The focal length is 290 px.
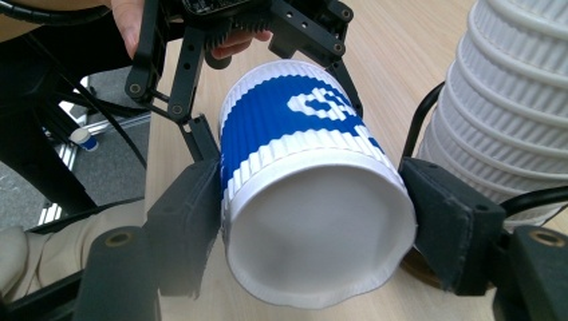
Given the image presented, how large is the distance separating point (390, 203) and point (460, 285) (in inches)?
1.01

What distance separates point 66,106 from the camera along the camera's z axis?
143.1cm

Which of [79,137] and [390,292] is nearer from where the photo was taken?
[390,292]

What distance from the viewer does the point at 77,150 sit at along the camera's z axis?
1293 mm

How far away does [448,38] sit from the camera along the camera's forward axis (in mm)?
399

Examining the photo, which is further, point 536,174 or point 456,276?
point 536,174

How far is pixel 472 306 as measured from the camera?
21.1 cm

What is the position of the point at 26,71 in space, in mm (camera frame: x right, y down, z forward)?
(-329, -114, 370)

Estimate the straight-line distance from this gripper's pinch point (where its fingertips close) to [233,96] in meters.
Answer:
0.045

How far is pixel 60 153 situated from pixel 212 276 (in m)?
1.392

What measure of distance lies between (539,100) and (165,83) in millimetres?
435

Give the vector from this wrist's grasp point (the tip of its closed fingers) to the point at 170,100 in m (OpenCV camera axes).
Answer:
(-0.067, -0.037, 0.037)

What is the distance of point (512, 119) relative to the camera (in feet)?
0.369

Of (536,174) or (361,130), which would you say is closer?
(361,130)

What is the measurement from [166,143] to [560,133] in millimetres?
349

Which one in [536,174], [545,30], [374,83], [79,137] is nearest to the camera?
[545,30]

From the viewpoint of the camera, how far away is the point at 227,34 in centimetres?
16.7

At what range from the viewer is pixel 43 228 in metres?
0.496

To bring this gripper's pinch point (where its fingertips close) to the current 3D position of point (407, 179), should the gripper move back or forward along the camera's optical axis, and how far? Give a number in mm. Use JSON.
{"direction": "back", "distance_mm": 21}

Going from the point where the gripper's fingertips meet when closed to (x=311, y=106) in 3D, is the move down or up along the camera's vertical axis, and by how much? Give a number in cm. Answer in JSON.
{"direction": "up", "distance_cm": 2.2}

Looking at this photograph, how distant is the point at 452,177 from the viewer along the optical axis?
0.083 m

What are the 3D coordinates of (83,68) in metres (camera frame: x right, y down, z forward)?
(-0.922, -0.422, 1.333)

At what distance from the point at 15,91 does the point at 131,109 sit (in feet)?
3.508

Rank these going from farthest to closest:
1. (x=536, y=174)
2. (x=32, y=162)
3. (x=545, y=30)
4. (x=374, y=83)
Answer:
(x=32, y=162) → (x=374, y=83) → (x=536, y=174) → (x=545, y=30)

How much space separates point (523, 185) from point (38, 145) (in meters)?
0.563

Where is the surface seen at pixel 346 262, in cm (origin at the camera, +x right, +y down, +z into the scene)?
(1.8, 3.0, 8.5)

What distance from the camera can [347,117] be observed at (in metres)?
0.086
